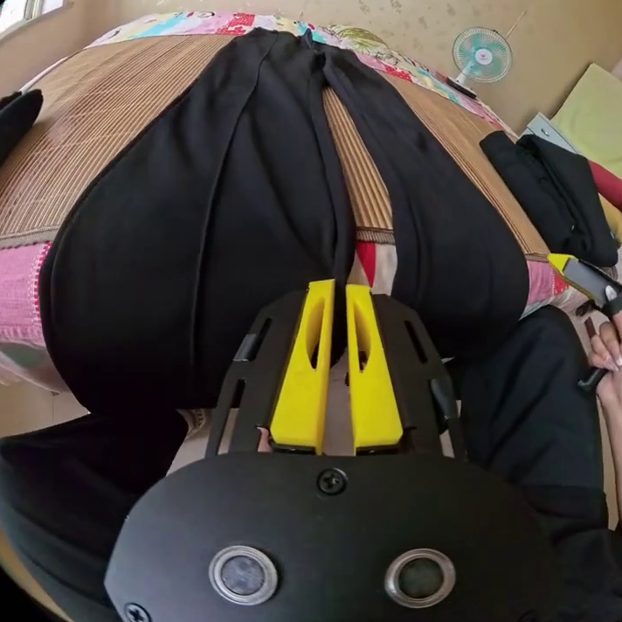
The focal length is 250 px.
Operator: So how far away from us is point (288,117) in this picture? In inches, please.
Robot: 8.5 in.
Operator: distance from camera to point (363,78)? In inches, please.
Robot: 15.9 in.
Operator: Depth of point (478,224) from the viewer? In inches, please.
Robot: 9.5 in.
